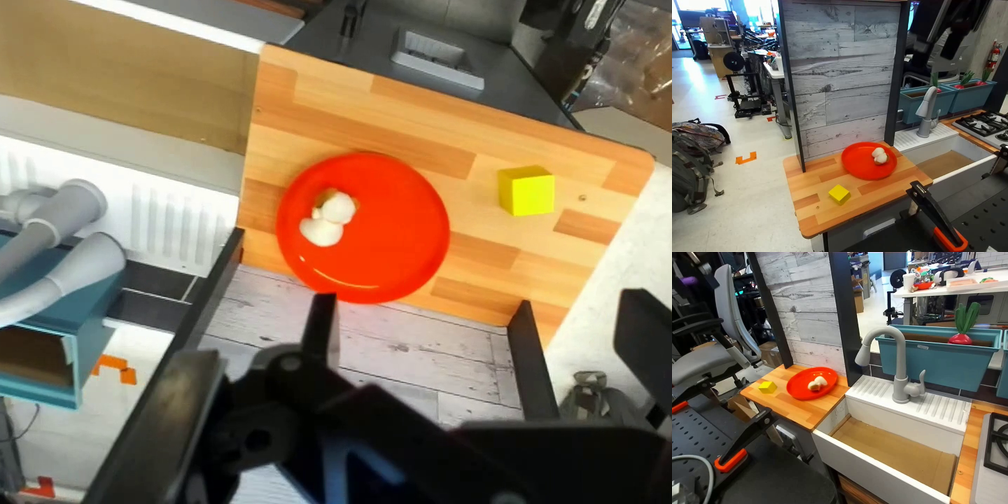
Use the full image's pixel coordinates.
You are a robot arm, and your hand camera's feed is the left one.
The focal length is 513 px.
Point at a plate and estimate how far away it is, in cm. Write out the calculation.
Location: (392, 231)
Opposite edges: (279, 249), (445, 207)
Size in the image = √((445 - 279)² + (249 - 207)²) = 171 px
Real size ≈ 18.6 cm
Distance from the camera = focal length · real size / size in the image = 513 · 18.6 / 171 = 55.8 cm
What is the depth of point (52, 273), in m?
0.51
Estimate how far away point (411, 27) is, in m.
0.84
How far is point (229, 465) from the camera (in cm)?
11.1
